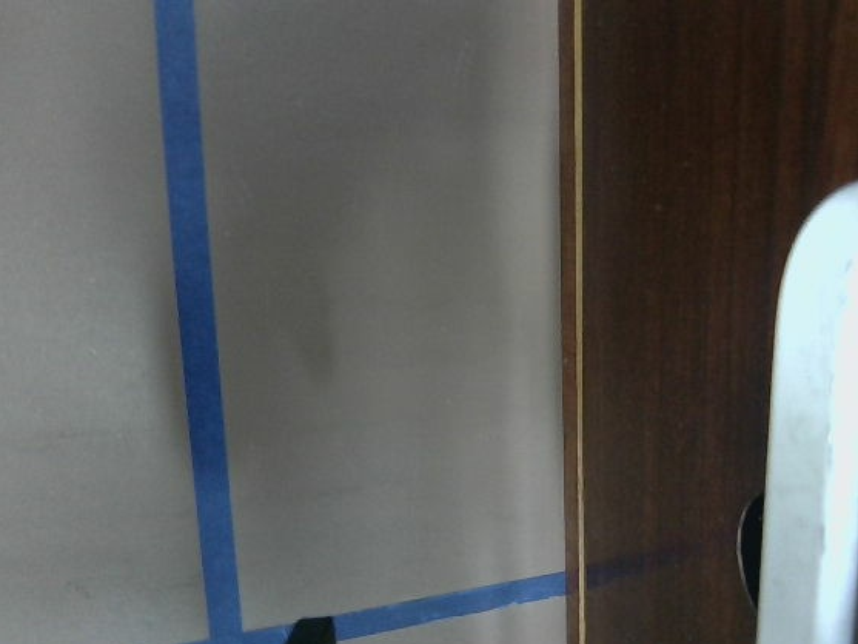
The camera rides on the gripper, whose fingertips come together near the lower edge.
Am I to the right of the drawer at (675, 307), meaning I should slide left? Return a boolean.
False
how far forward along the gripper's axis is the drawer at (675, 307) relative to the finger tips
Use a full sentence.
The forward offset of the drawer at (675, 307) from the gripper's fingertips along the tool axis is 4.0 cm.
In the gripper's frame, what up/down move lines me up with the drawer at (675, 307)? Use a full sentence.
For the arm to point straight at the drawer at (675, 307), its up/down shift in gripper coordinates is 7.1 cm up.
